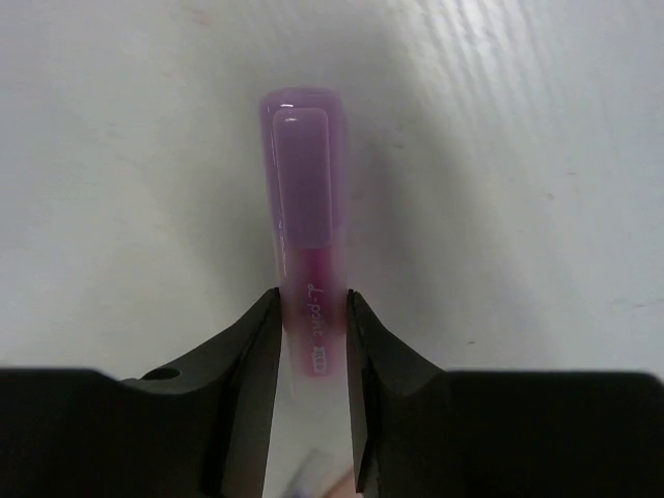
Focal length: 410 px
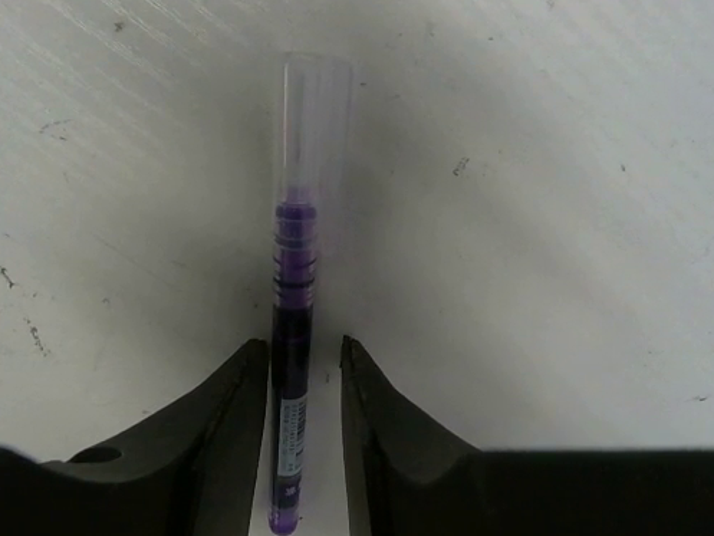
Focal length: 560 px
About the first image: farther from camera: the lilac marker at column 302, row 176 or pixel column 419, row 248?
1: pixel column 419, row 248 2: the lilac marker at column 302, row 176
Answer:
1
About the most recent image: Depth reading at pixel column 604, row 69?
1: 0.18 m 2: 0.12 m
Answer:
2
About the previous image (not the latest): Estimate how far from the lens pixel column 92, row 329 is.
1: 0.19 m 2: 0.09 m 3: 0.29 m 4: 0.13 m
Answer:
1
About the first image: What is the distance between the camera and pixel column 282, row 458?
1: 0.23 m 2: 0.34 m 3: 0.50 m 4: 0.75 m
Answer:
1
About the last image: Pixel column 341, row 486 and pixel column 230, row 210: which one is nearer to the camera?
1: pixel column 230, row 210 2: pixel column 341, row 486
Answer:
1
